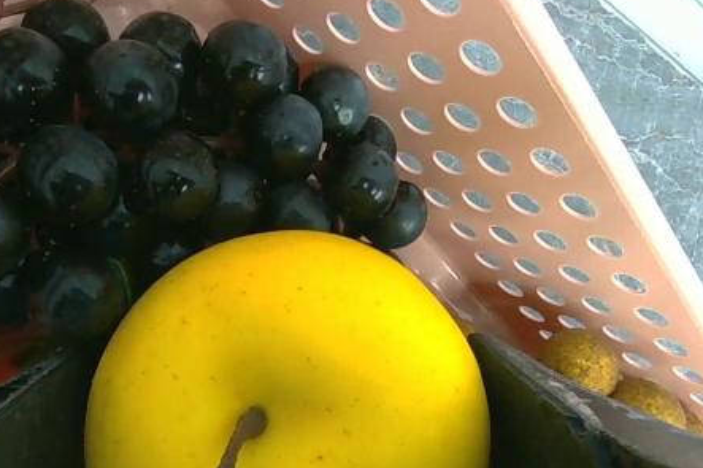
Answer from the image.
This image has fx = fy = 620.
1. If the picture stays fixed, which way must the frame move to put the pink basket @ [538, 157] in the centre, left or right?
right
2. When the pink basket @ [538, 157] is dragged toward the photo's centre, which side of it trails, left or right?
right
